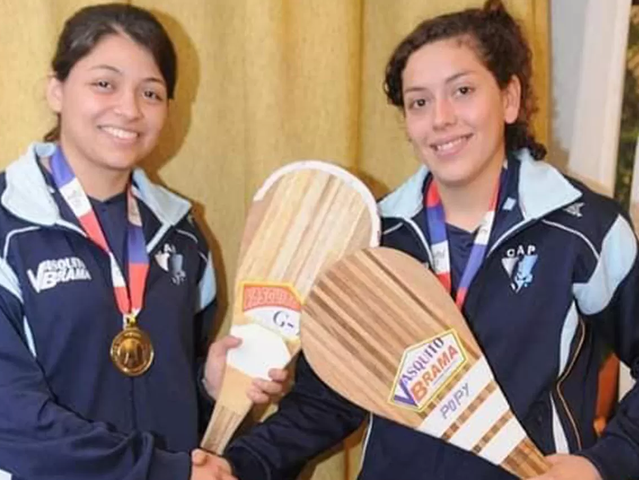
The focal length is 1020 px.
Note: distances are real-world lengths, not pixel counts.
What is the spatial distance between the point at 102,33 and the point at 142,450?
0.59 metres

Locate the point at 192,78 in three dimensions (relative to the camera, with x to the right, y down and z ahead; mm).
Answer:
(-220, -281, 1767)

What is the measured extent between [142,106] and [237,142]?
0.33m

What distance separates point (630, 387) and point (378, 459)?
0.57 meters

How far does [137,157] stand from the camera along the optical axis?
1477 millimetres

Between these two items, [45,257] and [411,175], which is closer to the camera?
[45,257]

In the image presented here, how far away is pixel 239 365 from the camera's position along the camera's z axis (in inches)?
58.2

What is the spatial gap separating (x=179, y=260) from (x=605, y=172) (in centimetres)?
77

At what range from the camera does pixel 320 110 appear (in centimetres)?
175

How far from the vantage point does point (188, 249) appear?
5.16ft

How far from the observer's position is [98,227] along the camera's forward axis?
1434mm

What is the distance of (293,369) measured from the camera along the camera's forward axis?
5.33 feet

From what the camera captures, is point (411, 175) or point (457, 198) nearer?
point (457, 198)

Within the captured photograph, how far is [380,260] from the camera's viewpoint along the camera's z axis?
1.38 m

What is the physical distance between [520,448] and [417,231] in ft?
1.13

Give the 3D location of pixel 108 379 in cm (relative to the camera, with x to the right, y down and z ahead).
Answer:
(-29, 19, 141)

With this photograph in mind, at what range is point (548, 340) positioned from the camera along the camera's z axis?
1.39m

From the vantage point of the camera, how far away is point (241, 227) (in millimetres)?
1803

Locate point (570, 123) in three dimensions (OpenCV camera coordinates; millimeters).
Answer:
(463, -215, 1883)

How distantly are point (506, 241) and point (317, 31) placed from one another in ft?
1.82

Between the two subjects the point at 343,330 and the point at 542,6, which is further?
the point at 542,6
